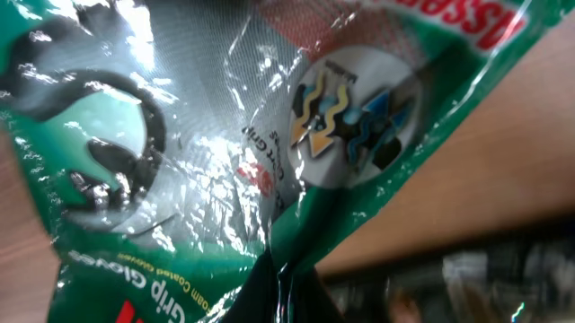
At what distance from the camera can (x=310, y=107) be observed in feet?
0.435

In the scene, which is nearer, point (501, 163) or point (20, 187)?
point (20, 187)

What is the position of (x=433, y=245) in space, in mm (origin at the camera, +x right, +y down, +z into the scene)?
(143, 82, 279)

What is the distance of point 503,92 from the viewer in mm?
142

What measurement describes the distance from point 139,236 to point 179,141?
0.070 meters

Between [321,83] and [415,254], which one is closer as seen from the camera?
[321,83]

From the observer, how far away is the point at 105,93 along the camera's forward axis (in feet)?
0.408

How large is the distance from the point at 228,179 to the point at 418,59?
0.106m

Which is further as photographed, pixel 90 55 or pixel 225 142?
pixel 225 142

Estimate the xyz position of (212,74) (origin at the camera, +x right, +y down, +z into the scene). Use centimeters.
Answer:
(-3.1, -3.7, 12.5)

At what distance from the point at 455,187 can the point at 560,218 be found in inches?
5.93

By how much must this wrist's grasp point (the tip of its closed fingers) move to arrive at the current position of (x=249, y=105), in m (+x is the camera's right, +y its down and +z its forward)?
(-0.016, -0.060, 0.038)

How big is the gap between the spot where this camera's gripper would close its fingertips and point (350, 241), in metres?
0.184

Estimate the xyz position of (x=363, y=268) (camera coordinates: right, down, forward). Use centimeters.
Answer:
(8.2, 11.3, 30.2)

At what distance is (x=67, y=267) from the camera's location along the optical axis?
18.3 centimetres

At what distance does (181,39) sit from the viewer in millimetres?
116

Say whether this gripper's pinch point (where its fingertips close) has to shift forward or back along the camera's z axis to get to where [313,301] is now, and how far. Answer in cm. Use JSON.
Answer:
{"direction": "back", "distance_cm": 3.1}

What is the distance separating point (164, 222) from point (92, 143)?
5.7 cm

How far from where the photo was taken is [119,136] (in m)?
0.136

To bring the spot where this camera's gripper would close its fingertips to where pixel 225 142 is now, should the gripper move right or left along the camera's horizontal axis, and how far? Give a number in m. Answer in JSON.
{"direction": "left", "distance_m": 0.029}

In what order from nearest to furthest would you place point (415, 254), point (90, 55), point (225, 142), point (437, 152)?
point (90, 55)
point (225, 142)
point (437, 152)
point (415, 254)

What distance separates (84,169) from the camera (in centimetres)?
14.3

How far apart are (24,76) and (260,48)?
3.94 inches

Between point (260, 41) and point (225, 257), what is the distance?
0.130 meters

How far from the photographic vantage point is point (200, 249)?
0.179m

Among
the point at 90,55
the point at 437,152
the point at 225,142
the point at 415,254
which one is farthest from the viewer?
the point at 415,254

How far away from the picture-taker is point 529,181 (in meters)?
0.218
